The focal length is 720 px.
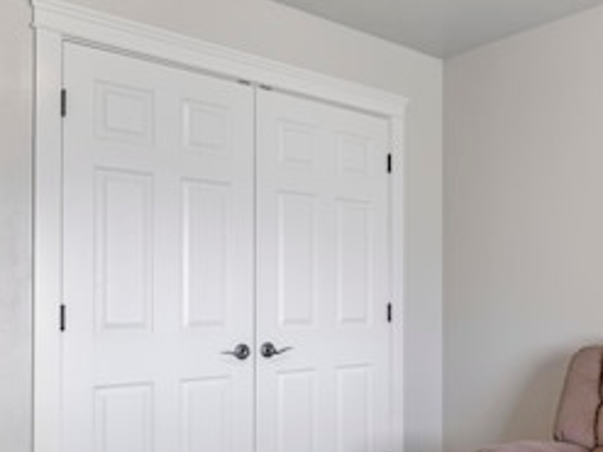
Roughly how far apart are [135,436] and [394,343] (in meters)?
1.39

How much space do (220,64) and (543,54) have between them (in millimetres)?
1502

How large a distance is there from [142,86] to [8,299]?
0.96 meters

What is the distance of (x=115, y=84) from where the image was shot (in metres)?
2.97

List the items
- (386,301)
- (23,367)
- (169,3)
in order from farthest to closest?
(386,301) → (169,3) → (23,367)

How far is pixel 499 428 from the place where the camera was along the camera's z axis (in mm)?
3451

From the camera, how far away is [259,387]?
10.5 ft

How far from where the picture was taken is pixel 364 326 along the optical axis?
3583mm

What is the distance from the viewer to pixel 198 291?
121 inches

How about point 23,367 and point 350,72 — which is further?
point 350,72

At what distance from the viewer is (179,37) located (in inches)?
122

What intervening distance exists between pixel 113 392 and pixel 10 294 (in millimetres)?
514

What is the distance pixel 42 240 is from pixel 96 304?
29 cm

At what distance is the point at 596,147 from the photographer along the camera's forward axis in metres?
3.14

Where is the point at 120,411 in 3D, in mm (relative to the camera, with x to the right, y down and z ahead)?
(-665, 713, 2834)

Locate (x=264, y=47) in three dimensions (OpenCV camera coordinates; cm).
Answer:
(-13, -77, 336)

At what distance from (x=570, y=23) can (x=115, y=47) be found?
1974 millimetres

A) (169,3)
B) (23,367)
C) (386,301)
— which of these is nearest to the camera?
(23,367)

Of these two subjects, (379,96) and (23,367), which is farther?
(379,96)

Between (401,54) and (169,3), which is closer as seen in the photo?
(169,3)

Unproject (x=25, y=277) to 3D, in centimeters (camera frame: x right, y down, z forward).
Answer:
(-91, 19, 266)

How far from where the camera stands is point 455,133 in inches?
154

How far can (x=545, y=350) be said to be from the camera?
3265 mm
